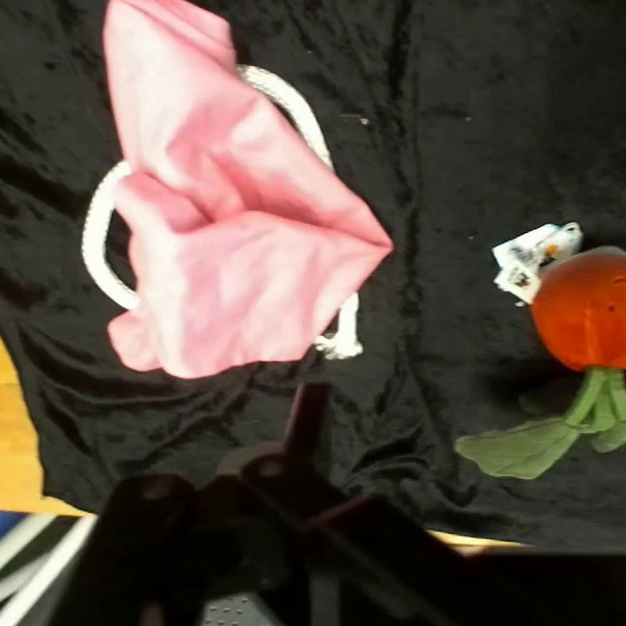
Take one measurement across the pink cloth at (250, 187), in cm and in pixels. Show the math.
Real span ≈ 13.5 cm
Edges: (116, 189), (344, 186)
Span in pixels = √((344 - 116)² + (189 - 186)²) = 228 px
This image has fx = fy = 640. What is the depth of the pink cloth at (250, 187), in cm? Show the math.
Depth = focal length × real span / span in pixels = 640 × 13.5 / 228 = 37.9 cm
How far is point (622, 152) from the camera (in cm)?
38.4
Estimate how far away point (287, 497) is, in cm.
10.7
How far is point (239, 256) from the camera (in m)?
0.376
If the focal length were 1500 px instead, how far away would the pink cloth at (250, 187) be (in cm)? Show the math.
Depth = focal length × real span / span in pixels = 1500 × 13.5 / 228 = 88.8 cm
